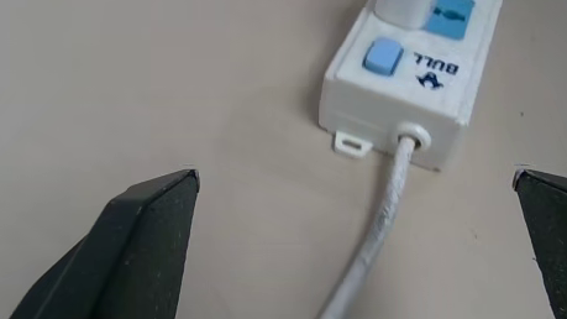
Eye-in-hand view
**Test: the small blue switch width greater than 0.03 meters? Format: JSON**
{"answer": false}

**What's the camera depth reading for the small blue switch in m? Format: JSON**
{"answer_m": 0.180}

